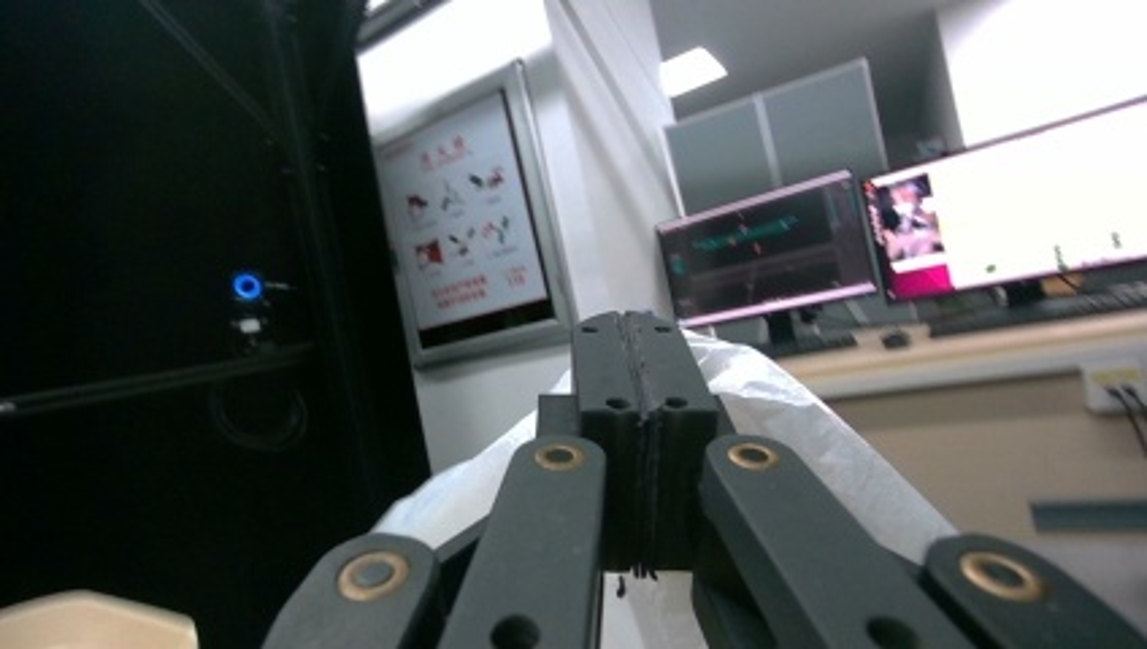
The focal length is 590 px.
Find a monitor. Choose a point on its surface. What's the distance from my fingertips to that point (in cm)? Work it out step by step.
Where the fingertips would meet: pixel (618, 358), depth ~ 11.2 cm
Monitor: pixel (766, 255), depth ~ 170.2 cm
Forward = object depth - fingertip depth = 170.2 - 11.2 = 159.0 cm
Right of the fingertips ~ 55.6 cm
Down from the fingertips ~ -20.5 cm
Distance = sqrt(forward**2 + right**2 + down**2) = sqrt(159.0**2 + 55.6**2 + (-20.5)**2) = 169.7 cm
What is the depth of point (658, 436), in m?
0.089
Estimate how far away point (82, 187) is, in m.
1.233
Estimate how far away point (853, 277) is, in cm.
158.1
